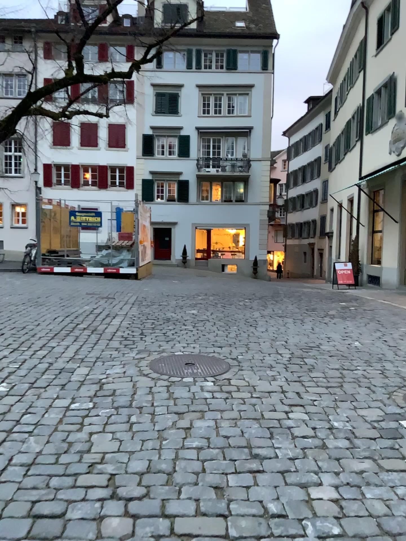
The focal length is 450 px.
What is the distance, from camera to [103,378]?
386 centimetres

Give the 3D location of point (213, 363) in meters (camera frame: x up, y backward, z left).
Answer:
(-0.96, -4.35, -0.11)

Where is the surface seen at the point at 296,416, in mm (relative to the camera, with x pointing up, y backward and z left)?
(-1061, -3146, -656)

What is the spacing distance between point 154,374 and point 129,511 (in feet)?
6.41

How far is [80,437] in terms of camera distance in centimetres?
279

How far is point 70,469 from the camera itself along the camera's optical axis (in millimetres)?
2426

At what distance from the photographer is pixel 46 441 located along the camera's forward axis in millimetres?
2729

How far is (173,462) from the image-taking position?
2.51 meters

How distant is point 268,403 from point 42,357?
7.53 ft

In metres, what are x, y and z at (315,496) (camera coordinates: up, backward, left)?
(-1.15, -2.23, -0.56)

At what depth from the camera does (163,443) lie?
107 inches

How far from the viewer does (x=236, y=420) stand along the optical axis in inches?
120

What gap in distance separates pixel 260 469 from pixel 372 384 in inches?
70.7

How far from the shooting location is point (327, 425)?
3.03 metres

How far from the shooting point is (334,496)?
2.24 metres
